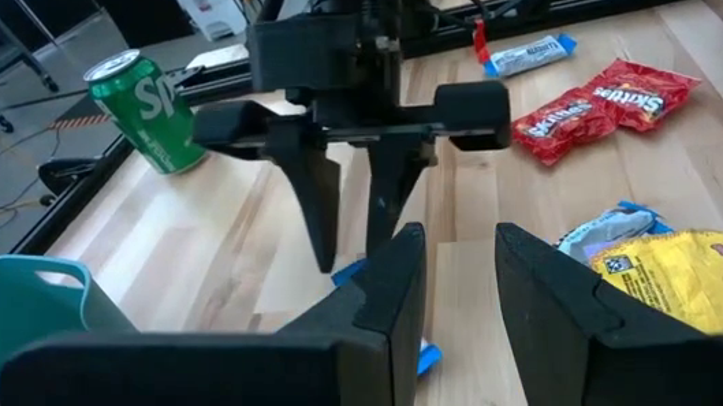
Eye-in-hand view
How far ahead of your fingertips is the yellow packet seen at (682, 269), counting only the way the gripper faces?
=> about 8.8 cm
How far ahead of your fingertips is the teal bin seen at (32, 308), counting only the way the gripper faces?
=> about 16.7 cm
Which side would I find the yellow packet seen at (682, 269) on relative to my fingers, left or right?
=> right
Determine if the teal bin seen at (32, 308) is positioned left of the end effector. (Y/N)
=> Y
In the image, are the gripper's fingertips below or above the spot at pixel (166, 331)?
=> above
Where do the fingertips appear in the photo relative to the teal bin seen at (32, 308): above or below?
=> above
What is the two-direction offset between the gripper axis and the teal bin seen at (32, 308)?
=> left by 29.4 cm, down by 15.3 cm
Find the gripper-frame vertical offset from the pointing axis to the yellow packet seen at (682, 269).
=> down by 6.6 cm
